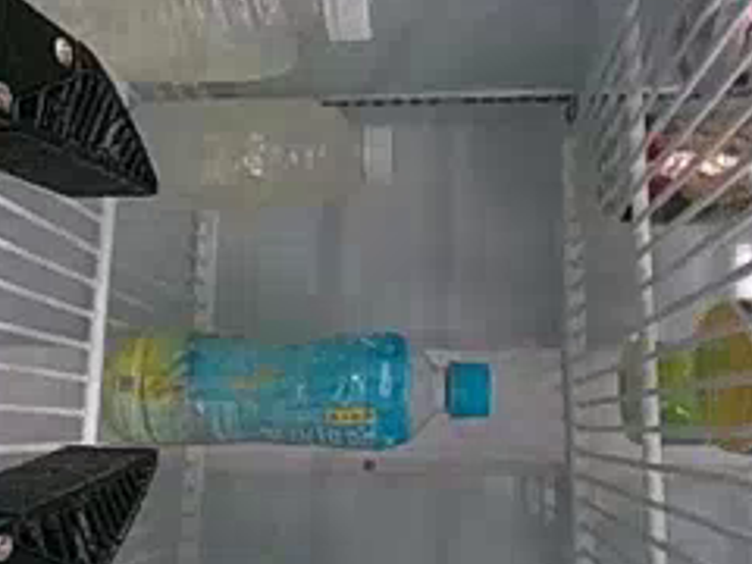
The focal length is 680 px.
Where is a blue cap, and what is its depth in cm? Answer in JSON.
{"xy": [468, 374], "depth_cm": 35.6}
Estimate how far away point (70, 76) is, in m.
0.15
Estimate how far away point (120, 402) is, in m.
0.36
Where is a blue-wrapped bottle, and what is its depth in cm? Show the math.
Position in the image: (346, 390)
Endpoints: (104, 391), (490, 391)
Size in pixels = 490 − 104 = 386 px
Real size ≈ 20.2 cm
Depth = focal length × real size ÷ size in pixels = 680 × 20.2 ÷ 386 = 35.6 cm
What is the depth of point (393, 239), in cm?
53.7
